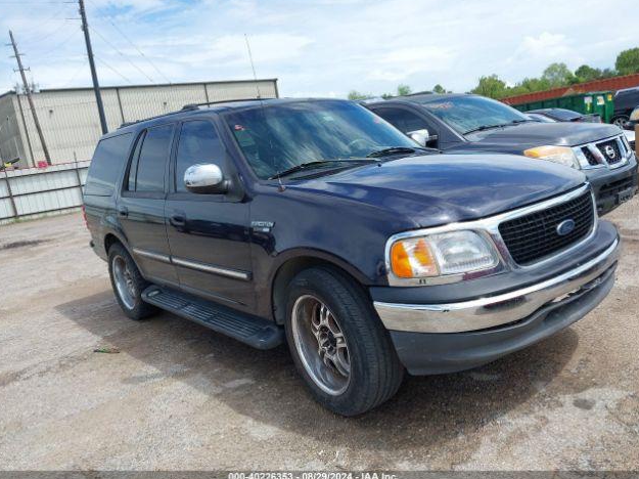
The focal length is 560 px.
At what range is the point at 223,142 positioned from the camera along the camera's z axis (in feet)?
12.8

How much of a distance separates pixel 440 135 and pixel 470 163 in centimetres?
350

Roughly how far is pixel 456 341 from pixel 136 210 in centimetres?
332

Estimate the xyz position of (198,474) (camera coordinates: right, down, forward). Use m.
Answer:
(-0.62, 1.20, 2.88)

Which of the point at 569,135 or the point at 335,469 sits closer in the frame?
the point at 335,469

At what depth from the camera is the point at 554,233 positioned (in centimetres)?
300

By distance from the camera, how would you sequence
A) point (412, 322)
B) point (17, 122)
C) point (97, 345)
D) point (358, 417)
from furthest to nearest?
point (17, 122) > point (97, 345) > point (358, 417) > point (412, 322)

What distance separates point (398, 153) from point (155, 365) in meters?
2.51

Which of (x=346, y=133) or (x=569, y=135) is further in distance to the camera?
(x=569, y=135)

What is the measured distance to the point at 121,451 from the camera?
322 cm

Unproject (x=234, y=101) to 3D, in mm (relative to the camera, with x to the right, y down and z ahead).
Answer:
(-691, -1119, 4569)

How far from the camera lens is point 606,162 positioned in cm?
605

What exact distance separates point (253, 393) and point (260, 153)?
161 centimetres

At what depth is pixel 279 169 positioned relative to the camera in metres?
3.69

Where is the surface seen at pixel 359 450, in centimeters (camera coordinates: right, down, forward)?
(20, 108, 289)

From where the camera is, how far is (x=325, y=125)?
4143 mm

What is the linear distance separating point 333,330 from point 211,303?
150 centimetres

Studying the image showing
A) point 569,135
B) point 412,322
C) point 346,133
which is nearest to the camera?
point 412,322

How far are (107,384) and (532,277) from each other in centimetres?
314

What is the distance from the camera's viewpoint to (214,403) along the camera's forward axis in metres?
3.65

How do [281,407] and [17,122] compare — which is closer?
[281,407]

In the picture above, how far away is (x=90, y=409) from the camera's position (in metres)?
3.82

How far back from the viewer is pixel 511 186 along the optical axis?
2973 mm
